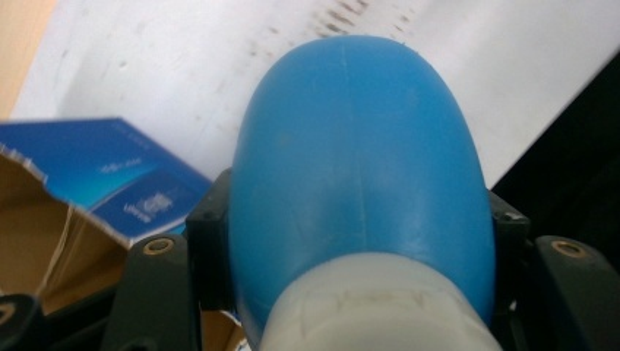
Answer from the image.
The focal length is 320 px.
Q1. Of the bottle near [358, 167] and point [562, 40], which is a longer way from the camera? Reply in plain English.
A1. Between the bottle near [358, 167] and point [562, 40], the one lying at greater depth is point [562, 40].

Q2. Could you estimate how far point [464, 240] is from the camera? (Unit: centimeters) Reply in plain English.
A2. The distance from the camera to point [464, 240] is 6.8 centimeters.

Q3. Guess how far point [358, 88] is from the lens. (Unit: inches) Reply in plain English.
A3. Point [358, 88] sits 3.0 inches from the camera.

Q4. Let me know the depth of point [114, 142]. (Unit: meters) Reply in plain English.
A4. From where the picture was taken, point [114, 142] is about 0.310 meters away.

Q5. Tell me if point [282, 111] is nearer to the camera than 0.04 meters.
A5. No.

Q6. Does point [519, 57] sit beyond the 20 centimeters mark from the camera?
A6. Yes.

